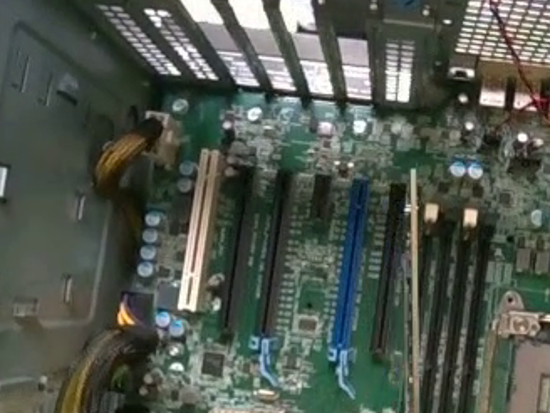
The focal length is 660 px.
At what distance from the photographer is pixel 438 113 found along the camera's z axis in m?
0.360

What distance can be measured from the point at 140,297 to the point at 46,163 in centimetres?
9.1

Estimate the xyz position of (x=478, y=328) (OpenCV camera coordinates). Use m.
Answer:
(0.108, 0.064, 0.337)

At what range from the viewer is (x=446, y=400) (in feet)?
1.086

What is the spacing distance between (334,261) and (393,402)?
3.22 inches

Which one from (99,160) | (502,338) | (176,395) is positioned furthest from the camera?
(176,395)

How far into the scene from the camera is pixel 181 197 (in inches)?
14.66

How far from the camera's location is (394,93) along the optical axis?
1.112 ft

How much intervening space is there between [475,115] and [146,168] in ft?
0.597

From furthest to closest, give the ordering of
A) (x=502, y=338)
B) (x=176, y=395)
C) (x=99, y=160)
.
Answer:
1. (x=176, y=395)
2. (x=502, y=338)
3. (x=99, y=160)

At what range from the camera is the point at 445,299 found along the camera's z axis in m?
0.342

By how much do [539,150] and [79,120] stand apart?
0.231m

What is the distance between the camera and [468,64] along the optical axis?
0.331 metres

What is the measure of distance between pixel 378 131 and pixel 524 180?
3.30 inches

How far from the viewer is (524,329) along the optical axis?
330 mm

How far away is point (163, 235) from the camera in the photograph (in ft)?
1.218

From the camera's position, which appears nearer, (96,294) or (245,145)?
(96,294)

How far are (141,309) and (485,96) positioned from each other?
0.689ft

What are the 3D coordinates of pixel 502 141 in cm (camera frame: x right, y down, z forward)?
(12.3, -3.5, 35.0)

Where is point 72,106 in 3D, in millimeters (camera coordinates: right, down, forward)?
(-86, -43, 305)

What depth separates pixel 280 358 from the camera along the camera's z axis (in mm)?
353

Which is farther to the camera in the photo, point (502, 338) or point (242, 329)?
point (242, 329)

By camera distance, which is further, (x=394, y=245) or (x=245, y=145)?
(x=245, y=145)
